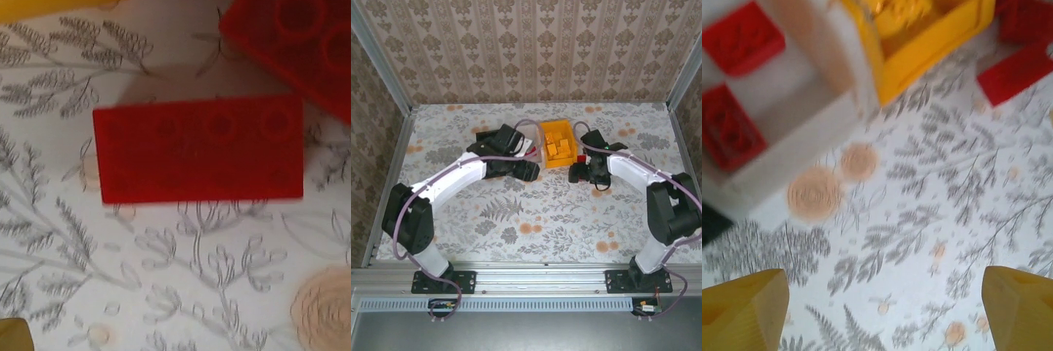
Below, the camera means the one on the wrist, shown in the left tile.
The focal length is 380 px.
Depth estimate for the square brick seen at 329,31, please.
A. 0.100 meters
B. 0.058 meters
A
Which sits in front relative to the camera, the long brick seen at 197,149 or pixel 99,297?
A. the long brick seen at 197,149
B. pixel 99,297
A
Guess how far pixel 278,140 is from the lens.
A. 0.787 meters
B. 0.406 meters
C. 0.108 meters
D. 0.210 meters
C
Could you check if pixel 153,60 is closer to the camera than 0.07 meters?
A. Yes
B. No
B
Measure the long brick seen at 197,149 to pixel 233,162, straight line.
0.012 meters.
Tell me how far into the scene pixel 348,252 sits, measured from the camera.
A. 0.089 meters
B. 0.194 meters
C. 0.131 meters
C
